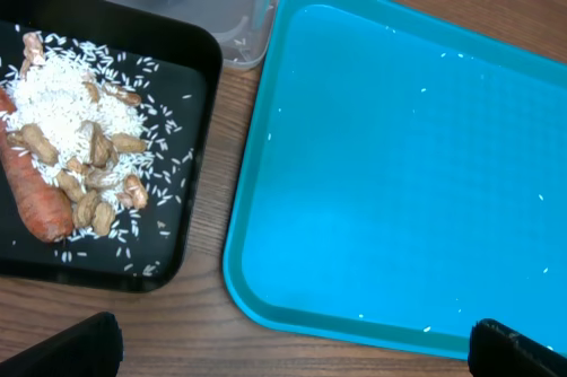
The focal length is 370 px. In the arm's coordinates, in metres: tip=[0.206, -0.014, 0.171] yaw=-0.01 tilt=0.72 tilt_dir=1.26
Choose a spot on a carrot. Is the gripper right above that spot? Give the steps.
Carrot: at (18, 158)
Where the gripper would land: (230, 304)
Offset right in the image ≈ -0.139 m
Offset up in the image ≈ 0.089 m
Image right, in the arm's axes = (cos(yaw), sin(yaw)) = (cos(-0.01), sin(-0.01)) = (1.000, -0.010)
Image up, in the arm's axes = (-sin(yaw), cos(yaw)) = (0.010, 1.000)
Move = offset right · image right + offset up · image up = -0.139 · (1.000, -0.010) + 0.089 · (0.010, 1.000) = (-0.138, 0.090) m
Goal = tip + move = (0.206, -0.014) + (-0.138, 0.090) = (0.068, 0.076) m
Length of the move = √((-0.138)² + 0.090²) = 0.165 m
Lined up (within 0.02 m)? 0.165 ≥ 0.02, so no
